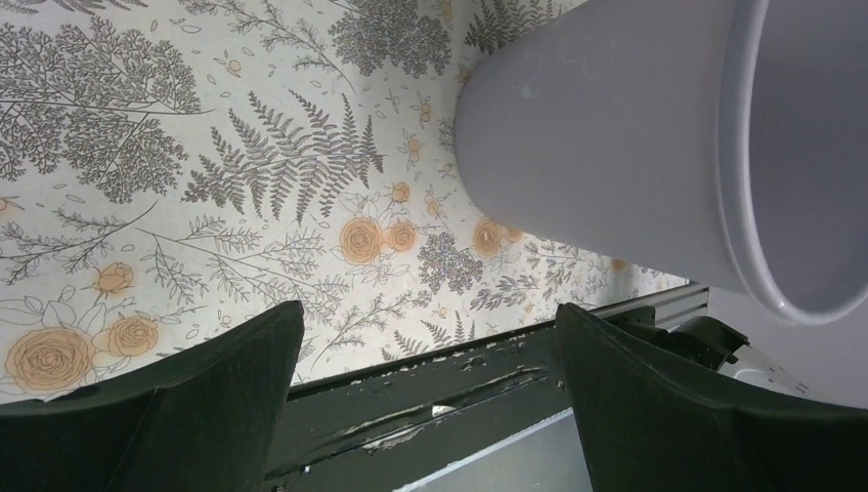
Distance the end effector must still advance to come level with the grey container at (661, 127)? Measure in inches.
4.5 in
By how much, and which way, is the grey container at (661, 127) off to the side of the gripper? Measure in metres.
right: 0.119 m
